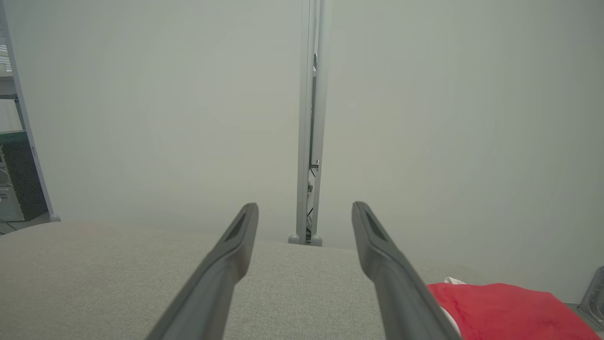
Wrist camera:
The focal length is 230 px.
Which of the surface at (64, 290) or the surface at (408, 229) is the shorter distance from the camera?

The surface at (64, 290).

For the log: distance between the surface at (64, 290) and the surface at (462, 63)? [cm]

95.1 cm.

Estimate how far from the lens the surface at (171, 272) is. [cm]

38.2 cm.

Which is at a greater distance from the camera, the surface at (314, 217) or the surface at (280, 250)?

The surface at (314, 217).

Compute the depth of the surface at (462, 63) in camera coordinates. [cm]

59.5 cm.

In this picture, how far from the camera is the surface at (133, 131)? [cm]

71.8 cm.

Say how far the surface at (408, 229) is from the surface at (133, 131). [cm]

91.5 cm.

